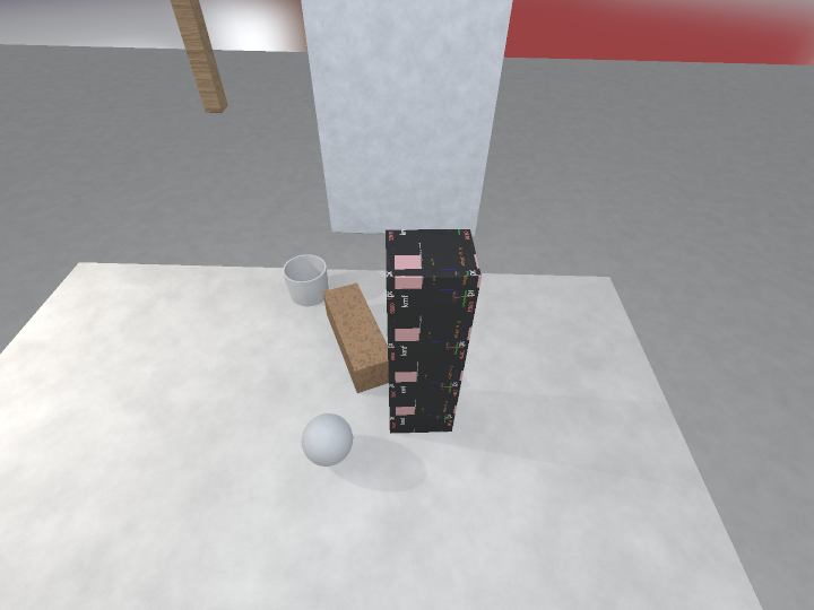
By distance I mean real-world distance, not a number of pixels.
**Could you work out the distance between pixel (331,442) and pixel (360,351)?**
Around 10.8 cm.

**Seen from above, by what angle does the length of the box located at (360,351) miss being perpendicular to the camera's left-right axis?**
Around 24°.

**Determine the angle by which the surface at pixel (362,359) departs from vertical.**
Around 90°.

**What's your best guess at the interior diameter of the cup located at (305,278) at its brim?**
Around 5.3 cm.

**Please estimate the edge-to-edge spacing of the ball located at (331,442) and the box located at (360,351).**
Around 4.7 cm.

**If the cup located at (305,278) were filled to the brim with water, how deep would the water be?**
Around 4.4 cm.

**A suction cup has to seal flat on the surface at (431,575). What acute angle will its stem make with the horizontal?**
Around 90°.

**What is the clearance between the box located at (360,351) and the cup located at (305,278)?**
Around 2.2 cm.

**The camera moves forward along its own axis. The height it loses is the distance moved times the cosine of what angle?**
Around 44°.

